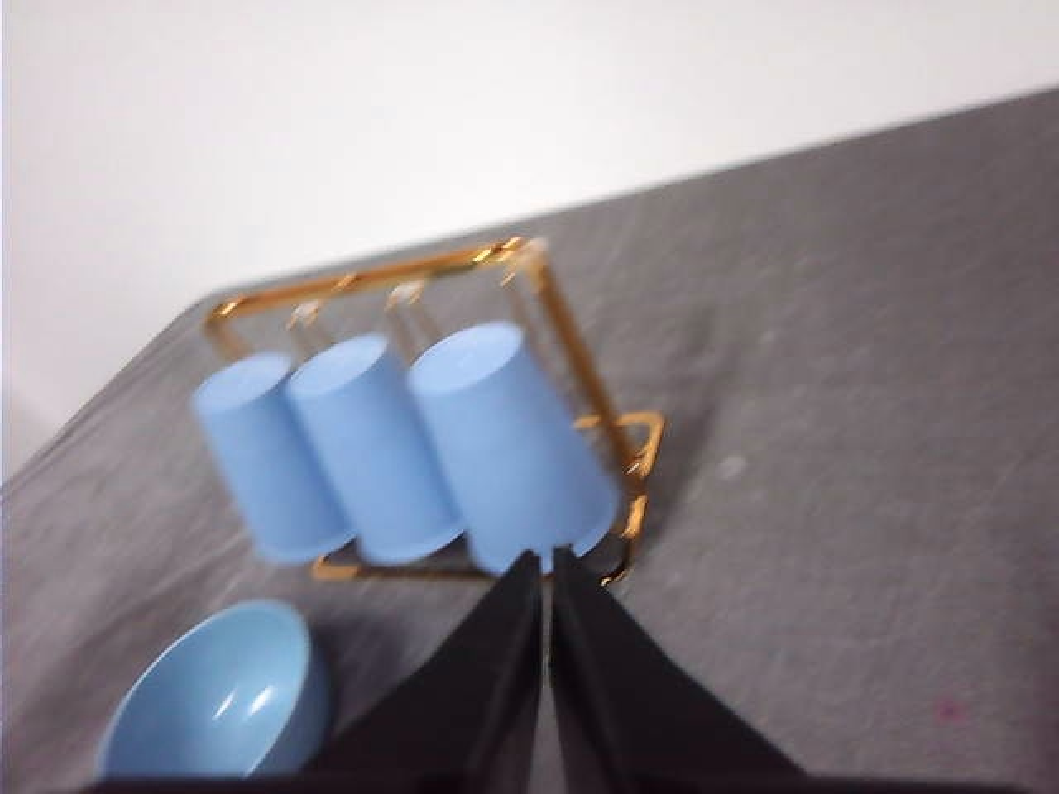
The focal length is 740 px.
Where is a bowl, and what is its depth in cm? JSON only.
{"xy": [217, 697], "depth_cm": 42.1}
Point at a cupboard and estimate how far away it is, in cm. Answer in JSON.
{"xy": [366, 278], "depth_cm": 39.1}
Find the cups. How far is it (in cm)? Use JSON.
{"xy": [505, 437], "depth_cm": 33.6}
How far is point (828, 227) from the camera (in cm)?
56.2
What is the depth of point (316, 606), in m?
0.477
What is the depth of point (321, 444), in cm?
38.8
